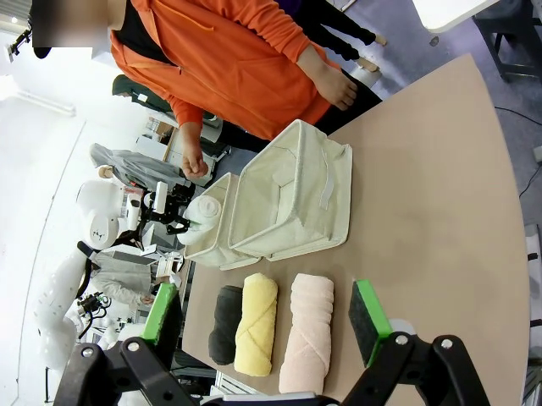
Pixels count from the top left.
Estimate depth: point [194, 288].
1180 mm
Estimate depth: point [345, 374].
439 mm
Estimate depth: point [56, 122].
3970 mm
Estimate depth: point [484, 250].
318 mm
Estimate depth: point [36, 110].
3738 mm
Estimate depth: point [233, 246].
679 mm
